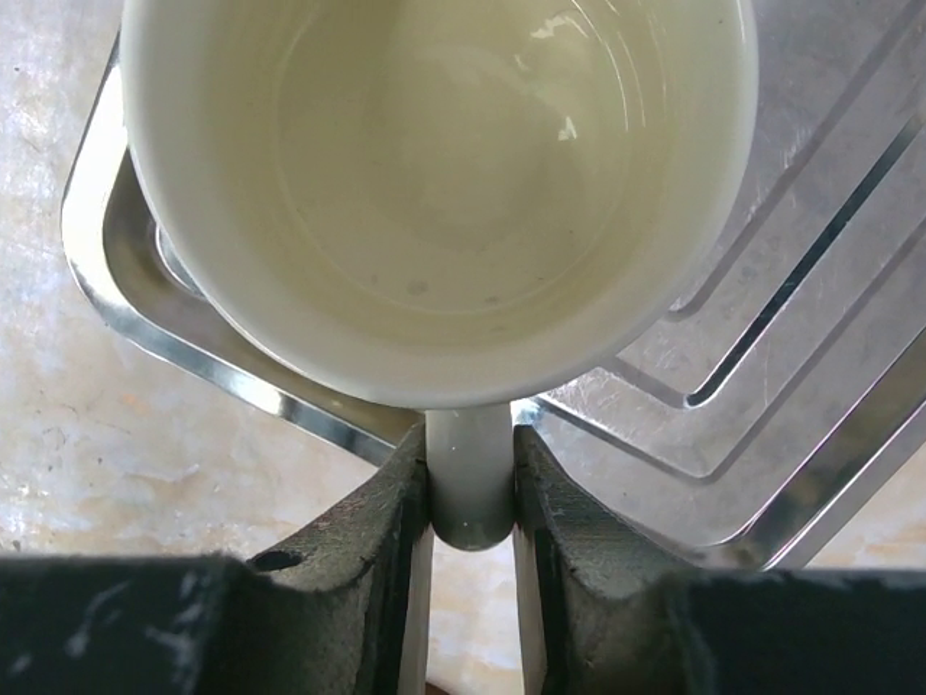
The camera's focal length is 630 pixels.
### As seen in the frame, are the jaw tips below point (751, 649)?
no

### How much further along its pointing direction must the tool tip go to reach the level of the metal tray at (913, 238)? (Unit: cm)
roughly 6.5 centimeters

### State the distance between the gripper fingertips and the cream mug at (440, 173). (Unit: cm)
roughly 6.3 centimeters

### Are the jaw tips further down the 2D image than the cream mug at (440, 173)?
yes

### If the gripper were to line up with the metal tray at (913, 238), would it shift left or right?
right

